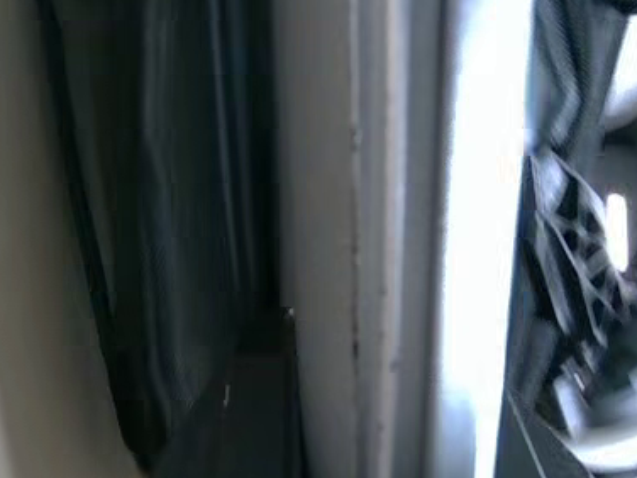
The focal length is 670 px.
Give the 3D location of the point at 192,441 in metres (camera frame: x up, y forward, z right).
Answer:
(-0.021, 0.066, -0.013)

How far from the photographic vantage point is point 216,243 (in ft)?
0.30

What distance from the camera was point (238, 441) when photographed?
6.5cm

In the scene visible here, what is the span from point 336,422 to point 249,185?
4.0 centimetres

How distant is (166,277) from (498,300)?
0.05 m

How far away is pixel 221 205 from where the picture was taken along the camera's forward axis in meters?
0.09

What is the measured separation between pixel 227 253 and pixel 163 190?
1.2 centimetres

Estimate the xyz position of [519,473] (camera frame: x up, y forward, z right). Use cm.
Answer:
(-2.4, 6.7, 2.0)

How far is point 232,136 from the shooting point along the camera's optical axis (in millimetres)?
88

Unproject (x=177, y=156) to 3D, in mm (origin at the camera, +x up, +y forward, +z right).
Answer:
(11, 89, -19)

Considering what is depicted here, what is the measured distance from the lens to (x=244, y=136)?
8.8 cm

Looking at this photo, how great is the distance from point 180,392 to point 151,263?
0.02m

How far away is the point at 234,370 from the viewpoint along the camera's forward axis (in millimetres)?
73

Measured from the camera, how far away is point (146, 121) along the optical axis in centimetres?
8.7

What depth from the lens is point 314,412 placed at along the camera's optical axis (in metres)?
0.06

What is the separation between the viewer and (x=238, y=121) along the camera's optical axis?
0.289 feet

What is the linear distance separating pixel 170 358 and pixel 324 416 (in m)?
0.04
